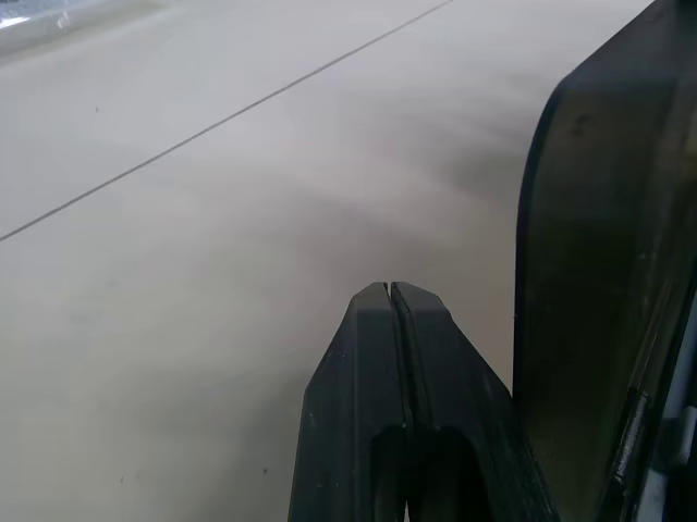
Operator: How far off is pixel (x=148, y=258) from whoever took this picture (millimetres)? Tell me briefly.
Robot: About 140 millimeters.
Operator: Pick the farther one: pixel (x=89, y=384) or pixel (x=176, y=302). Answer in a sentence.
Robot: Pixel (x=176, y=302) is deeper.
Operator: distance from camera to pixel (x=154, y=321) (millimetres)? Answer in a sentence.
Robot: I'd estimate 123 millimeters.
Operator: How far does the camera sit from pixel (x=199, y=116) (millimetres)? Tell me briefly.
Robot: 202 millimeters or so.
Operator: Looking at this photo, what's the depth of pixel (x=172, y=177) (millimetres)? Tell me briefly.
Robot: Close to 169 millimeters.
